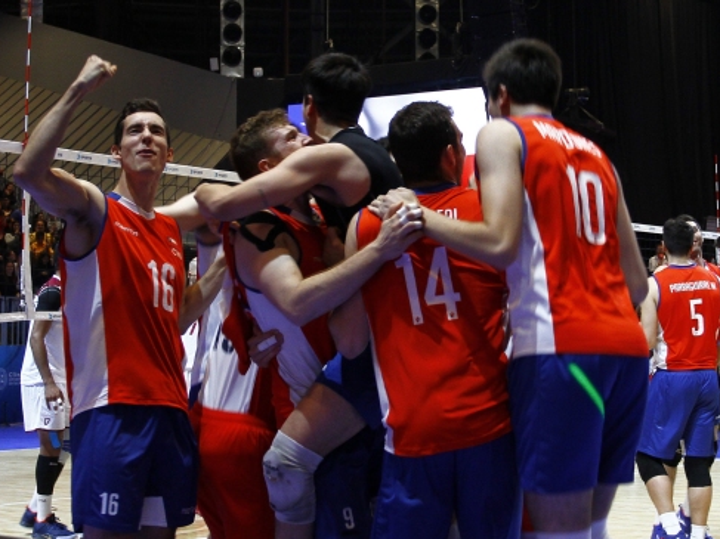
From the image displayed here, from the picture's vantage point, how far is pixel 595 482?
2.82 metres

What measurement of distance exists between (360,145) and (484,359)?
77 cm

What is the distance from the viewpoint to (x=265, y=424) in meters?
3.62

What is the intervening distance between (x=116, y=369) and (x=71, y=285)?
0.35m

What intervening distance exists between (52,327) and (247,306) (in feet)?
17.6

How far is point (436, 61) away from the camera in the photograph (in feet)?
57.1

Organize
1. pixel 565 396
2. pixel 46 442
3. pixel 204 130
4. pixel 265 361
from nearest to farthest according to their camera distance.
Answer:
pixel 565 396 < pixel 265 361 < pixel 46 442 < pixel 204 130

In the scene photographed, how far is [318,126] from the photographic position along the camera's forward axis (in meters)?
3.33

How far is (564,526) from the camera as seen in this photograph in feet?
9.20

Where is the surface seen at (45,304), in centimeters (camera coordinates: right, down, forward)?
(-235, 27, 767)

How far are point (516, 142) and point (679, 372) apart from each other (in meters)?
4.54

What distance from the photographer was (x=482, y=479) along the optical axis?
285cm

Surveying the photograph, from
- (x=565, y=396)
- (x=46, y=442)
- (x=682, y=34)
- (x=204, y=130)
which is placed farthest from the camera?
(x=204, y=130)

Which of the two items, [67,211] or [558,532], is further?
[67,211]

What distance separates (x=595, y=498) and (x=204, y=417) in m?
1.46

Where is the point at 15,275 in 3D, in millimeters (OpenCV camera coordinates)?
(-5810, 100, 17330)

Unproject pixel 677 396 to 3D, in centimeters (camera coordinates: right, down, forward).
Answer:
(215, 86, 684)

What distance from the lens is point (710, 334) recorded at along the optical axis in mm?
6893

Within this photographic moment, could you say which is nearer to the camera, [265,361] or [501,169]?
[501,169]

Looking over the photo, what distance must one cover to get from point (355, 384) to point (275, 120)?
3.45ft

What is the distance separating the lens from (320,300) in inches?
116

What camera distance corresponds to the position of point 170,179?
18.0 meters

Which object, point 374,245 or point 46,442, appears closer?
point 374,245
